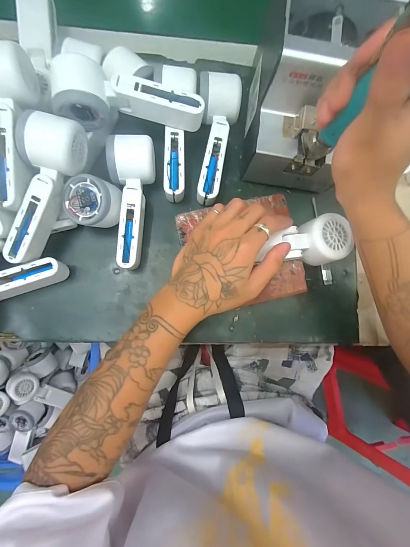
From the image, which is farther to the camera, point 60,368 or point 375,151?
point 60,368

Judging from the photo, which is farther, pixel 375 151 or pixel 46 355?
pixel 46 355

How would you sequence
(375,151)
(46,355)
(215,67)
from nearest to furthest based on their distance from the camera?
(375,151), (215,67), (46,355)

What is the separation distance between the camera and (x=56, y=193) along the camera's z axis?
300mm

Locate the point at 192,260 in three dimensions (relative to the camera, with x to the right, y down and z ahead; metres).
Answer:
(-0.014, -0.013, 0.285)

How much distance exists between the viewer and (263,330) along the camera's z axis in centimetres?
36.4

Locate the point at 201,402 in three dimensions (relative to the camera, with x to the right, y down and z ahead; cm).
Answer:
(-0.6, 22.2, 45.4)

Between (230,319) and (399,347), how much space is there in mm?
195

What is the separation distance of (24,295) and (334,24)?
463 millimetres

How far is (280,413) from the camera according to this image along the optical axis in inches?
17.50

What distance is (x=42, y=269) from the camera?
315 mm

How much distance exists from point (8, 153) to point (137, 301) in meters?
0.210

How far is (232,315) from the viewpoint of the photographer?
362mm

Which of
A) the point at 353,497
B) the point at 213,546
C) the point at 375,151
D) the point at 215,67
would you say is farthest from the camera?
the point at 215,67

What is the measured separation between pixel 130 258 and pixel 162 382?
0.933 feet

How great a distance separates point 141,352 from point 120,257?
11.6 centimetres

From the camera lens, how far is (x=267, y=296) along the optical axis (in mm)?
331

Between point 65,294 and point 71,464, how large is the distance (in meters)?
0.189

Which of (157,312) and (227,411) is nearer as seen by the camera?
(157,312)

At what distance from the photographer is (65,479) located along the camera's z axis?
25.0 centimetres

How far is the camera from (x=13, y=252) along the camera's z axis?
29.3cm

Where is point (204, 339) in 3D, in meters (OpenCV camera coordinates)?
(-0.001, 0.090, 0.358)

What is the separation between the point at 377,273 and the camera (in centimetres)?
27.3
